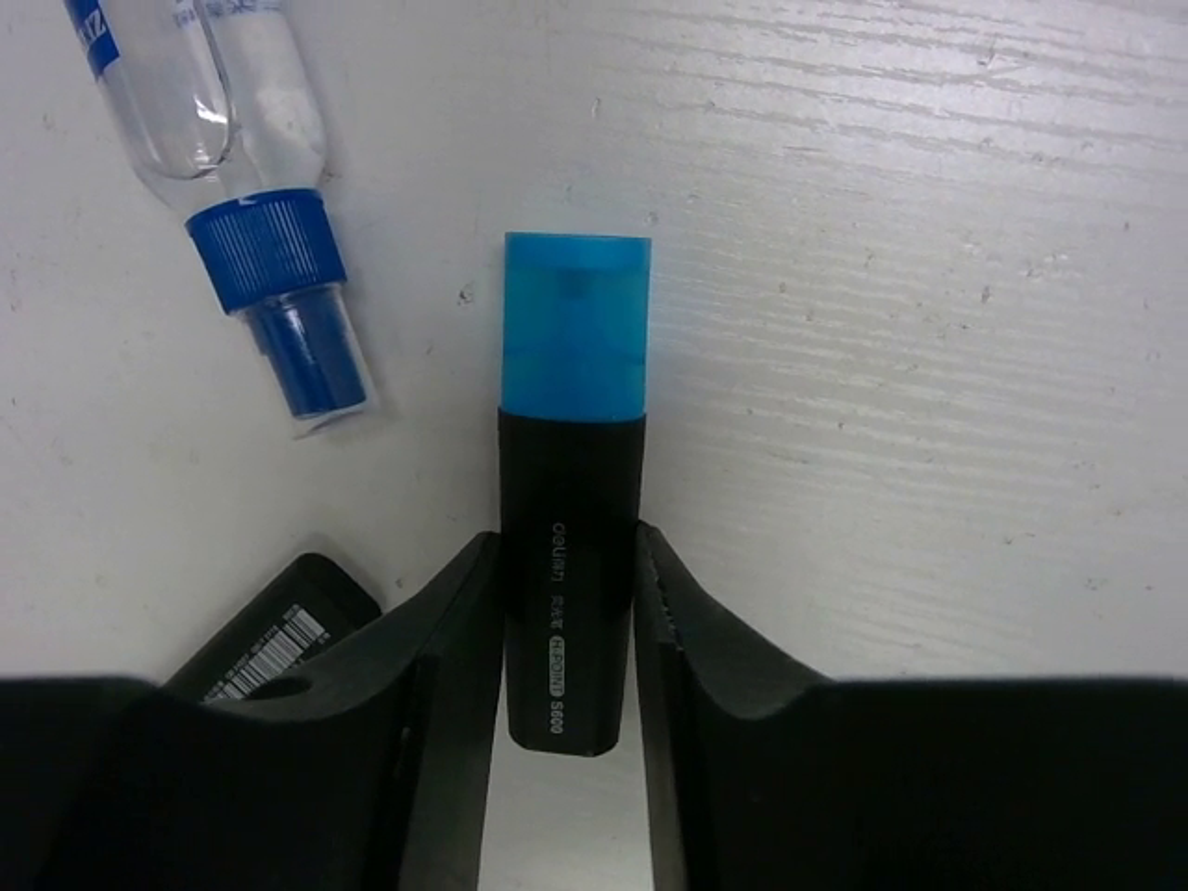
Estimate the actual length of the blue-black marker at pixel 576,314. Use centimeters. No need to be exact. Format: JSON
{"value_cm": 10}
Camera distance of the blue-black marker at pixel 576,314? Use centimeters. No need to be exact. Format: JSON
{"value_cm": 12}
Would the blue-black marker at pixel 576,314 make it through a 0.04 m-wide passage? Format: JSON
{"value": true}
